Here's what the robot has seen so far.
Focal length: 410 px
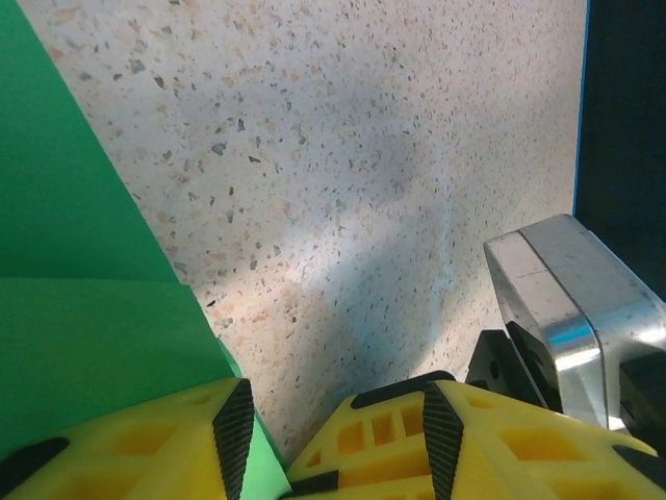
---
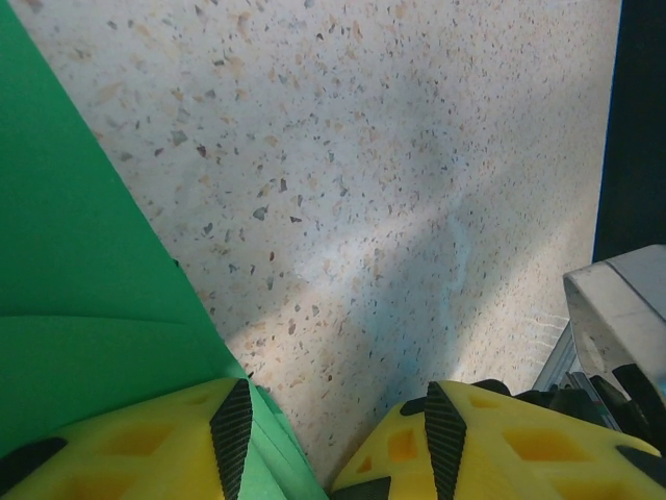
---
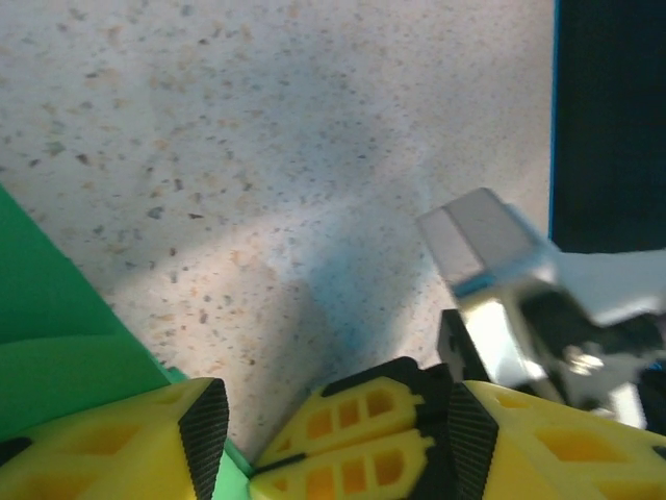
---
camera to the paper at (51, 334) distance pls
about 0.071 m
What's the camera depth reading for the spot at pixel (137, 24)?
about 0.098 m
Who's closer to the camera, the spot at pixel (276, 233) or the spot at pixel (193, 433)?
the spot at pixel (193, 433)
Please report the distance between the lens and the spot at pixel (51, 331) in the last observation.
about 0.071 m
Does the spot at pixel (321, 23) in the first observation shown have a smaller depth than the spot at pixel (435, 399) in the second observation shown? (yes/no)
no
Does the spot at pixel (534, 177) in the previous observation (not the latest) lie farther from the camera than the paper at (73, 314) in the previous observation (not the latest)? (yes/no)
yes
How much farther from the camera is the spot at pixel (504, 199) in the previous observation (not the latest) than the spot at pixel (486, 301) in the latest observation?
0.147 m
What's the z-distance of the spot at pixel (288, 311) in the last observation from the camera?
about 0.151 m
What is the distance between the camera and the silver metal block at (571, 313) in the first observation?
about 0.095 m
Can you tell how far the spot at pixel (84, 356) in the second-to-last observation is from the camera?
about 0.070 m
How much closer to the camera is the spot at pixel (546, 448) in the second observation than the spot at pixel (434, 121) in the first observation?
0.129 m
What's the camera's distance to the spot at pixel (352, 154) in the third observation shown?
about 0.172 m
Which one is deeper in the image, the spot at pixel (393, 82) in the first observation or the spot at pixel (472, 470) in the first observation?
the spot at pixel (393, 82) in the first observation
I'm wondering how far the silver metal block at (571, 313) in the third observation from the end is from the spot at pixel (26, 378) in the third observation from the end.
about 0.113 m
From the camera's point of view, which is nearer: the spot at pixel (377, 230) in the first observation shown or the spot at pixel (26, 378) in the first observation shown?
the spot at pixel (26, 378) in the first observation shown
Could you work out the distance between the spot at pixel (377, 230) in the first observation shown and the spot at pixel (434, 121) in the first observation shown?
about 0.068 m
